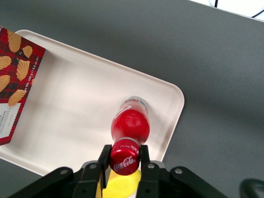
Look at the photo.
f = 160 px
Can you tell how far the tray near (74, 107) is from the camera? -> 32.8 cm
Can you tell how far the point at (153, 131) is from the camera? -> 31.7 cm
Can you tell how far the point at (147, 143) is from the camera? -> 31.7 cm
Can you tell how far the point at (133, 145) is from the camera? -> 14.0 cm
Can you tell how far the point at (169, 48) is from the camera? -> 31.8 cm
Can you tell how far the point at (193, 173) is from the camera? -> 9.8 cm
